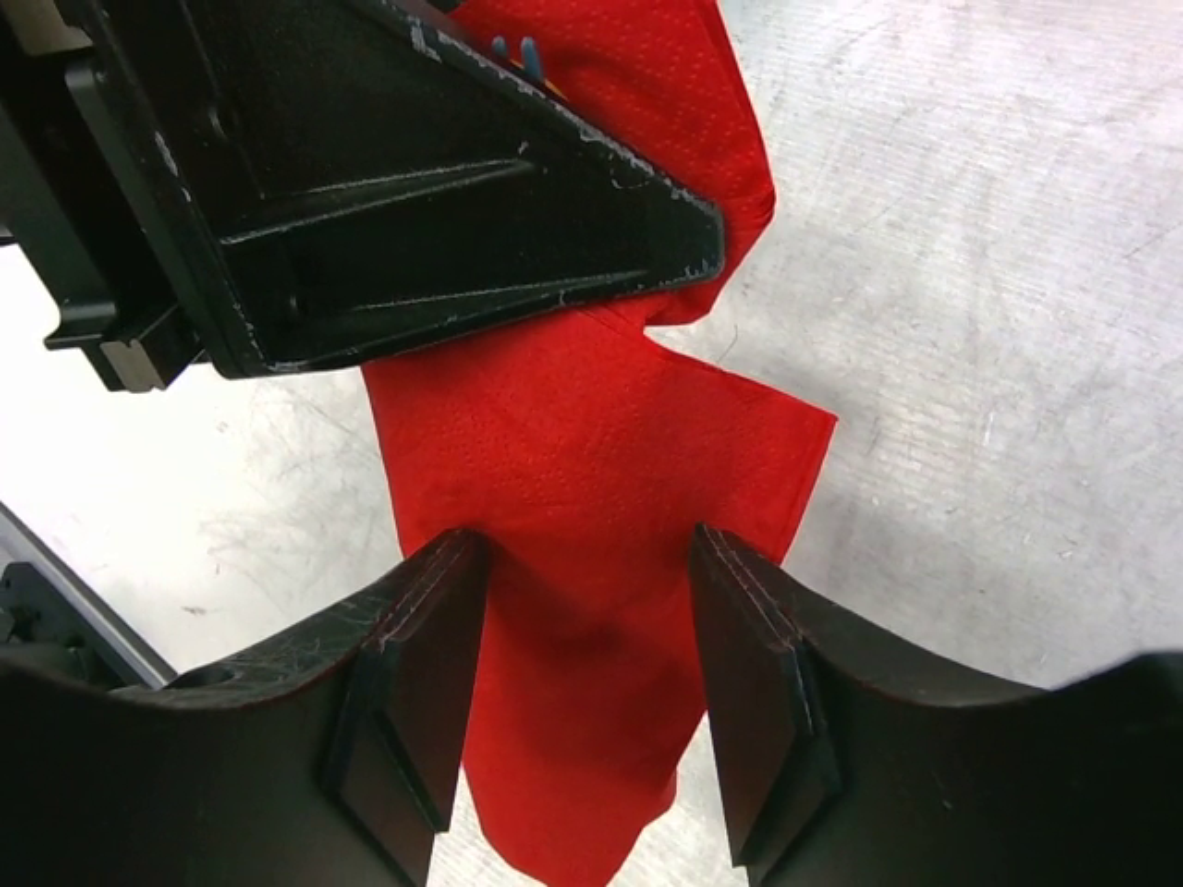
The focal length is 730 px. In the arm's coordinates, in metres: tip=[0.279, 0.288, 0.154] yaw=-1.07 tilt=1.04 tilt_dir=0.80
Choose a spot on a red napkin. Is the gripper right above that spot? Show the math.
Red napkin: pixel (561, 435)
Going straight down, the gripper lands at: (573, 532)
Gap right in the image: about 0.007 m
Gap up in the image: about 0.018 m
Image right, in the arm's axes = (cos(yaw), sin(yaw)) = (cos(-1.07), sin(-1.07)) = (0.480, -0.877)
Image up, in the arm's axes = (-sin(yaw), cos(yaw)) = (0.877, 0.480)
Move = gap right * image right + gap up * image up = 0.007 * (0.480, -0.877) + 0.018 * (0.877, 0.480) = (0.019, 0.003) m
Goal = tip + move = (0.279, 0.288) + (0.019, 0.003) = (0.298, 0.291) m
Distance to move = sqrt(0.019^2 + 0.003^2) = 0.019 m
Lined up (within 0.02 m)? 0.019 < 0.02, so yes
